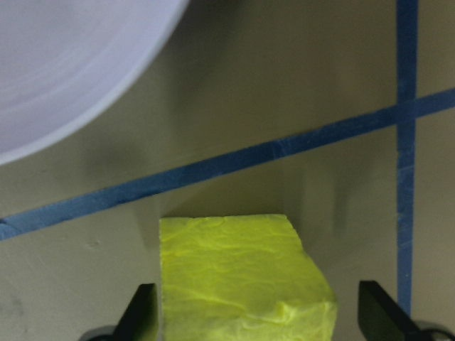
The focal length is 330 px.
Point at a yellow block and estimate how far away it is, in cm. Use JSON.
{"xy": [240, 280], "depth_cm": 12.1}
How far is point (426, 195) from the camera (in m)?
0.179
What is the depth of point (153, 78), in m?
0.129
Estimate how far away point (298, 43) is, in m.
0.134
